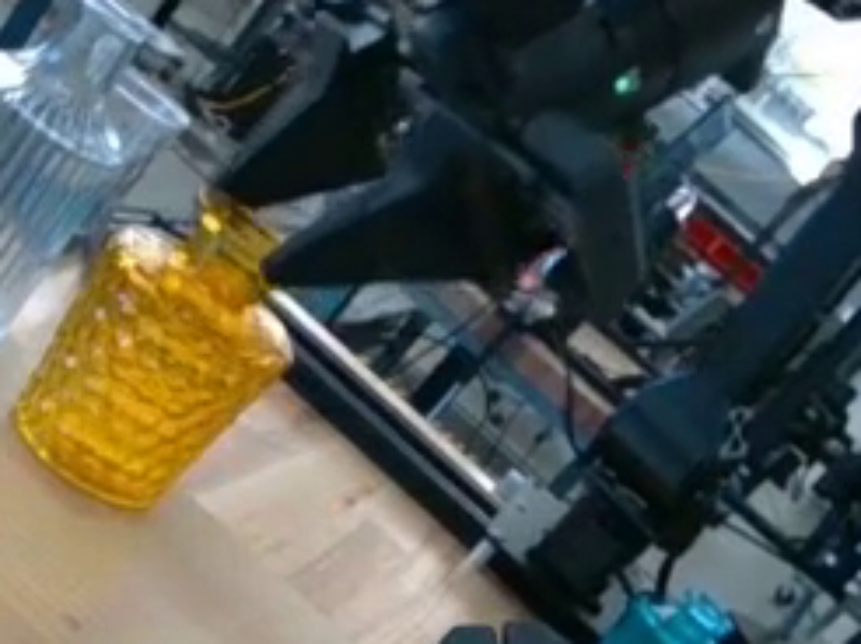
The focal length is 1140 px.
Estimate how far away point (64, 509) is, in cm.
36.7
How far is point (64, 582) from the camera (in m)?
0.34
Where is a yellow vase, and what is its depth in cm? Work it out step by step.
Pixel: (169, 348)
Endpoints: (44, 460), (265, 232)
Span in pixels = sqrt((265 - 44)**2 + (460 - 232)**2) = 318 px
True span ~ 10.6 cm
Depth = focal length * true span / span in pixels = 1140 * 10.6 / 318 = 38.0 cm
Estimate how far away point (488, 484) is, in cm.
86.4
